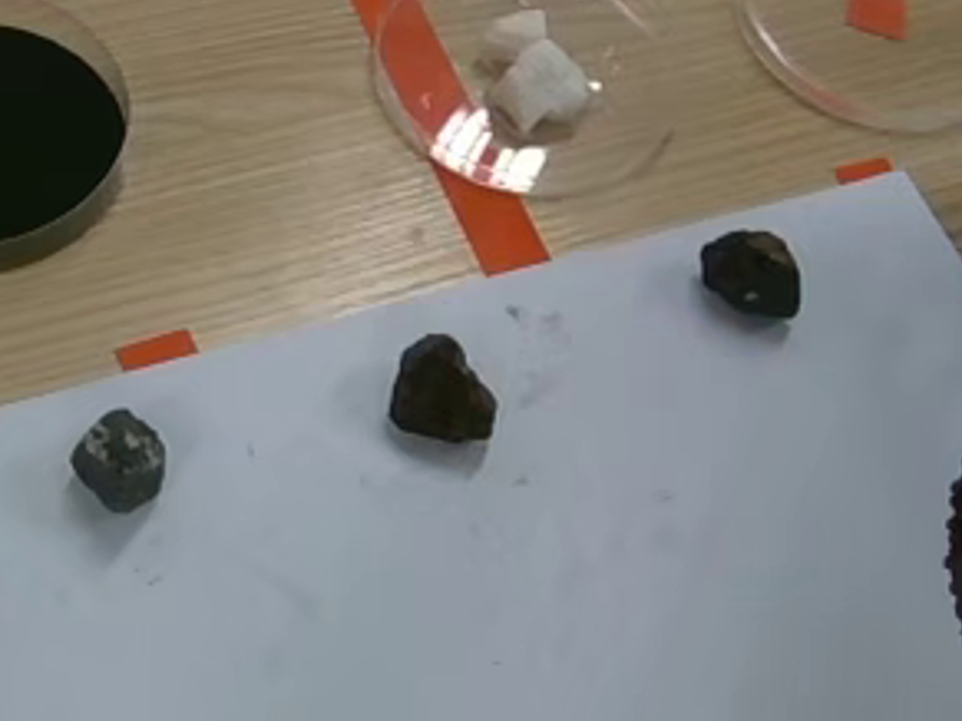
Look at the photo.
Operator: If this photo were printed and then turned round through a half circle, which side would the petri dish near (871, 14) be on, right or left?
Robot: Left
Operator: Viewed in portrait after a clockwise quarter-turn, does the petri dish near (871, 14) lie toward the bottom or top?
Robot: Bottom
